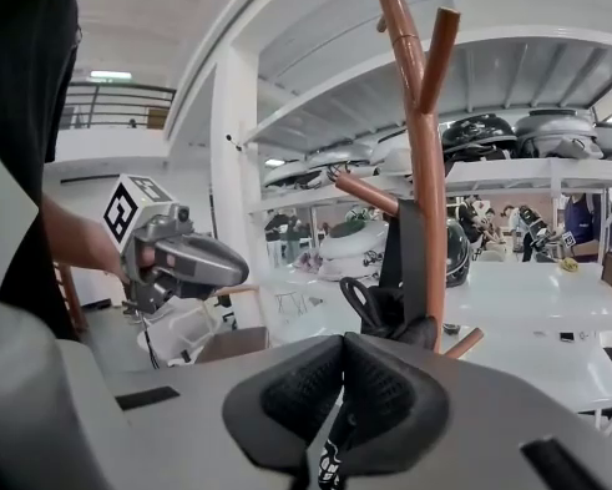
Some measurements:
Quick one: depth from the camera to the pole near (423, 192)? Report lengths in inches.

Around 6.1 in.

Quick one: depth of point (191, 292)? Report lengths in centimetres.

Around 24.6 cm.

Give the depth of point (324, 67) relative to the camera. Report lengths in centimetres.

Around 160.7 cm.

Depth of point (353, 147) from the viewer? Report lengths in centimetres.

Around 84.5 cm.

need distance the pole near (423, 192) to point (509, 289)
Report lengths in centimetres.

Around 76.5 cm.

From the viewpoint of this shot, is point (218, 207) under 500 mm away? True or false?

False.

